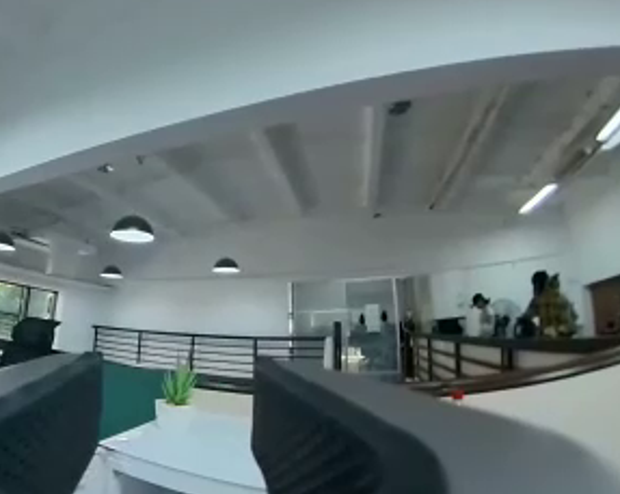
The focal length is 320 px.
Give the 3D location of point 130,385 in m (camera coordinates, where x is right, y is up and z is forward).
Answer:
(-0.664, -0.583, 1.135)

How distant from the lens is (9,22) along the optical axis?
1626mm

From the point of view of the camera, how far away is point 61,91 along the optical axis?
1682mm

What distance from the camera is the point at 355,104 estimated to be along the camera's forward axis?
4.990 feet

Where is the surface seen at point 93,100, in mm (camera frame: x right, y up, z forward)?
(-1297, 938, 1603)

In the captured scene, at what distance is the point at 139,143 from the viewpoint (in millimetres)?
1564

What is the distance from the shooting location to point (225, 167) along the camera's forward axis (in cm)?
488.9

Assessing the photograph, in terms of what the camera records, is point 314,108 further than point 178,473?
Yes

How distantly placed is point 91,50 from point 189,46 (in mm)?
919

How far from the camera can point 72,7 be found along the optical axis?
180.5cm

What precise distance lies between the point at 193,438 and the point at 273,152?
14.376 feet

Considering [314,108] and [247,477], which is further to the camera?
[314,108]

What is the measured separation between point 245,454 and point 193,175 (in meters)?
5.05

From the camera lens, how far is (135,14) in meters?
1.73

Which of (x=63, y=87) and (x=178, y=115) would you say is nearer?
(x=178, y=115)

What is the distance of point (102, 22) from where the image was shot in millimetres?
1779

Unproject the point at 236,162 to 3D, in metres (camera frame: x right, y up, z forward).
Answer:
(-1.062, 1.281, 4.824)

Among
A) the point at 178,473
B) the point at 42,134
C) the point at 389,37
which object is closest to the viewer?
the point at 178,473

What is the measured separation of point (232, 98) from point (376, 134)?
3089 mm

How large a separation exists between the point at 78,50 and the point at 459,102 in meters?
4.13

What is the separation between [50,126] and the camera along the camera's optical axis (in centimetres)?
162.6

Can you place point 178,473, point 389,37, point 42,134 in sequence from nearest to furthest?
point 178,473, point 389,37, point 42,134

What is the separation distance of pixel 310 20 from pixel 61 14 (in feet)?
7.46
